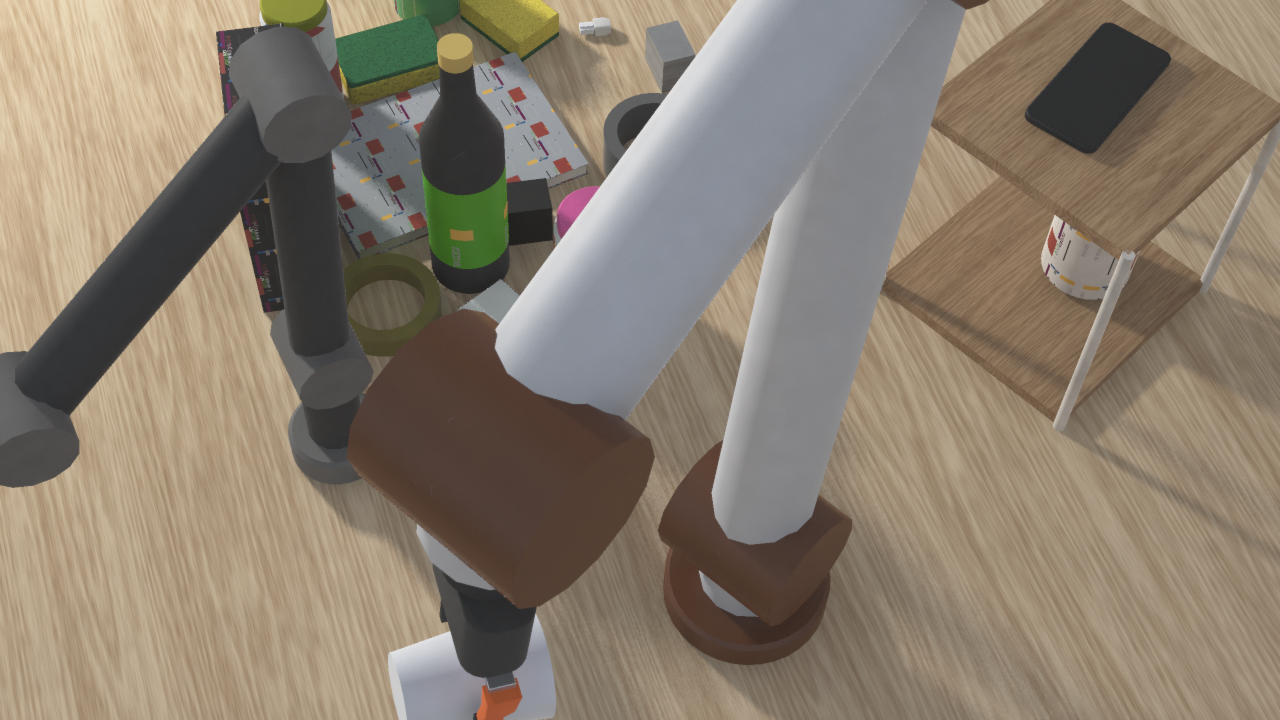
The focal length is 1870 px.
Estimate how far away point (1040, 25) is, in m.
1.655
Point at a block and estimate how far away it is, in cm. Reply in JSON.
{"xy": [668, 53], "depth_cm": 191.7}
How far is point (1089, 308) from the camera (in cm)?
179.1
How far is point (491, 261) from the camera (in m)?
1.766
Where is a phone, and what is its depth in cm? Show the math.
Pixel: (1097, 87)
Endpoints: (1068, 62), (1128, 112)
Size in the image = √((1128 - 1068)² + (112 - 62)²) = 78 px
True size ≈ 7.0 cm
Depth = focal length × true size / size in the image = 1870 × 7.0 / 78 = 167.8 cm
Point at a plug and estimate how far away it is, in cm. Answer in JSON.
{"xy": [596, 27], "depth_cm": 197.9}
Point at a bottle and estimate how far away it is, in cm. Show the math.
Pixel: (464, 177)
Endpoints: (421, 166), (504, 160)
Size in the image = √((504 - 421)² + (166 - 160)²) = 83 px
True size ≈ 7.5 cm
Depth = focal length × true size / size in the image = 1870 × 7.5 / 83 = 169.0 cm
